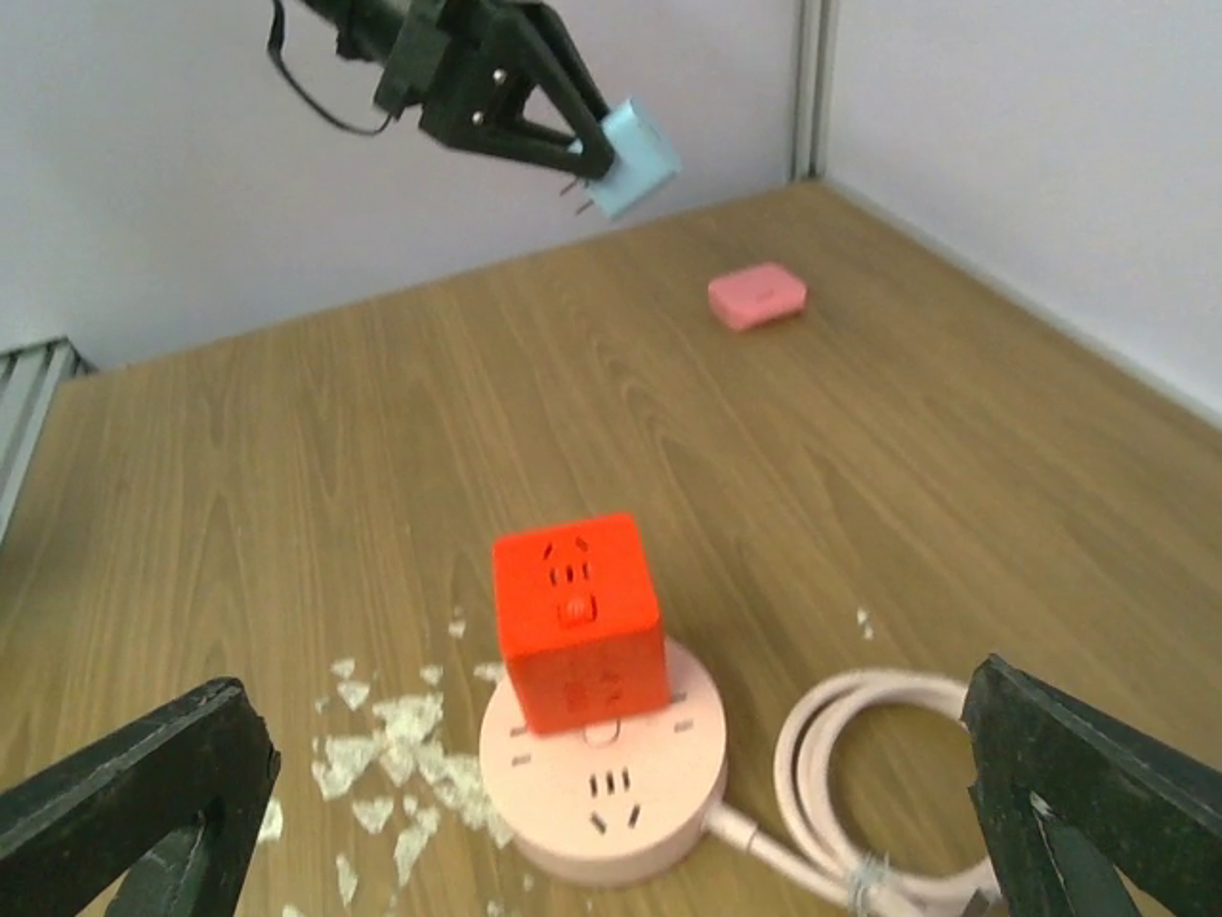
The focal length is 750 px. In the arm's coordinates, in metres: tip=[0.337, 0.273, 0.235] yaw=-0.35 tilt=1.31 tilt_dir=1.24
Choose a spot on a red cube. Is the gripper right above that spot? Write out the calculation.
Red cube: pixel (577, 616)
Spot straight below the gripper: below the image
Gap right in the image ≈ -0.024 m
Gap up in the image ≈ 0.116 m
Image right, in the arm's axes = (cos(yaw), sin(yaw)) = (cos(-0.35), sin(-0.35)) = (0.939, -0.343)
Image up, in the arm's axes = (-sin(yaw), cos(yaw)) = (0.343, 0.939)
Move = gap right * image right + gap up * image up = -0.024 * (0.939, -0.343) + 0.116 * (0.343, 0.939) = (0.017, 0.117) m
Target = tip + move = (0.337, 0.273) + (0.017, 0.117) = (0.354, 0.390) m
Length of the move = sqrt(0.017^2 + 0.117^2) = 0.118 m
Lined up (within 0.02 m)? 0.118 >= 0.02, so no
